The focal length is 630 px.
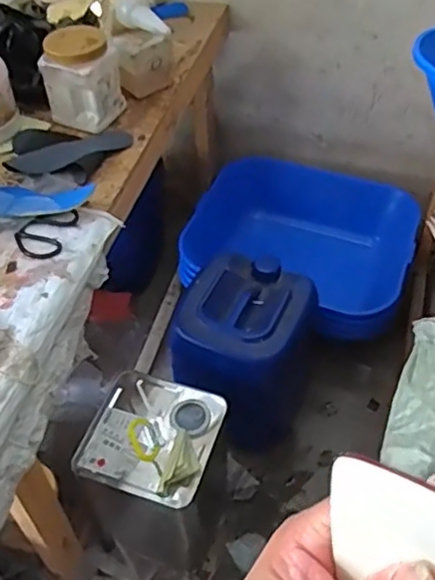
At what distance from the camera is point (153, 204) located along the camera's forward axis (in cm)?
188.6

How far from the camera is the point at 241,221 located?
2002 millimetres

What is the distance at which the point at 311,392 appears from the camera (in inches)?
69.53

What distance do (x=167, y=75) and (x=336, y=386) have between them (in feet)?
3.089

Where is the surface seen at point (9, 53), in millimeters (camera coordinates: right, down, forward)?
(-446, -509, 1335)

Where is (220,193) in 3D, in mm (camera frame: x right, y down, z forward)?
(11, -304, 1971)

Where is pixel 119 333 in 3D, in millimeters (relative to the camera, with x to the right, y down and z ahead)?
(-293, 128, 1892)

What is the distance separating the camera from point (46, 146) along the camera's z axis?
1.278 m

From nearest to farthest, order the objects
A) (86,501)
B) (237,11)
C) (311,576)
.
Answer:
(311,576) < (86,501) < (237,11)

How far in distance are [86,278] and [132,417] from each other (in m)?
0.348

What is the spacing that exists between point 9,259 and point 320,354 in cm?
96.9

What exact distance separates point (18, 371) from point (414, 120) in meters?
1.388

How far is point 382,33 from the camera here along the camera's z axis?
1673 millimetres

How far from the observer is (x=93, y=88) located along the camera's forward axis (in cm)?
125.7

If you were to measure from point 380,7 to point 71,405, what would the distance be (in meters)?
1.359

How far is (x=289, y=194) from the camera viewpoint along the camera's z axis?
79.59 inches

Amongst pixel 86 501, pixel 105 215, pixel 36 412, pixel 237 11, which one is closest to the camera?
pixel 36 412

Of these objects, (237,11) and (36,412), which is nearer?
(36,412)

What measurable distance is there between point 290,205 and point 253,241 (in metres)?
0.172

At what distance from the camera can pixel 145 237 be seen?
75.92 inches

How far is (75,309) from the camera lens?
1042 mm

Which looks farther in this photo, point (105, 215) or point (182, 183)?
point (182, 183)

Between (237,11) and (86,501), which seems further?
(237,11)
